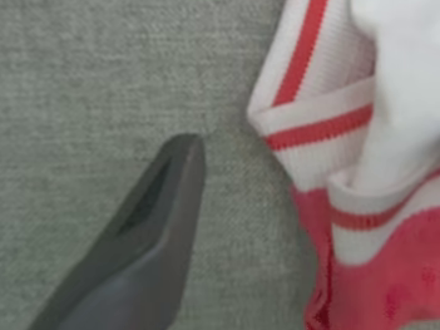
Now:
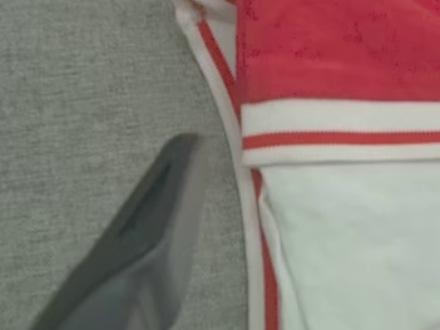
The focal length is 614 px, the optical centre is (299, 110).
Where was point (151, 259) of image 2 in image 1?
on the gripper
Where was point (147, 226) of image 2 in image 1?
on the gripper
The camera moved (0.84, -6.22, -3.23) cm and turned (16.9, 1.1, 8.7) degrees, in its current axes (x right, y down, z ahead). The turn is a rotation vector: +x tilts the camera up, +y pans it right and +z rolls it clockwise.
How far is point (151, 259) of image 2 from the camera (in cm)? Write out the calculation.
Match in image 1: it moves with the camera, so can't triangulate
Estimated depth ≈ 8.0 cm
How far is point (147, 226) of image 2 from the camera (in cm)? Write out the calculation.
Match in image 1: it moves with the camera, so can't triangulate
Estimated depth ≈ 8.4 cm
